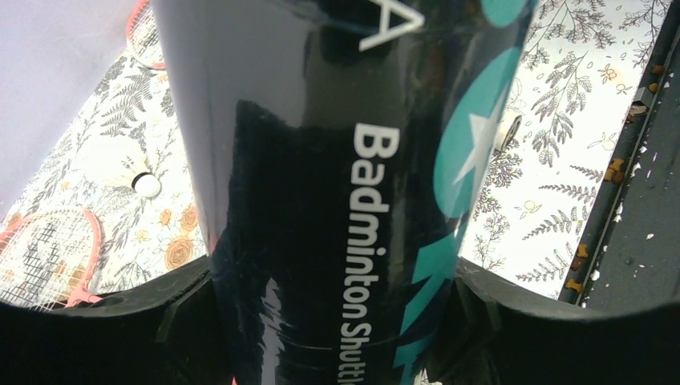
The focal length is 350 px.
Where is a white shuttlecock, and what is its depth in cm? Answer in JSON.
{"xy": [114, 156], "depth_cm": 40.3}
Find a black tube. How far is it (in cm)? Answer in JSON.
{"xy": [338, 94], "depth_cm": 4.8}
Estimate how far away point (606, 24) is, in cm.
29.1
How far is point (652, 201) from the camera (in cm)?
23.4
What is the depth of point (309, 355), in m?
0.073
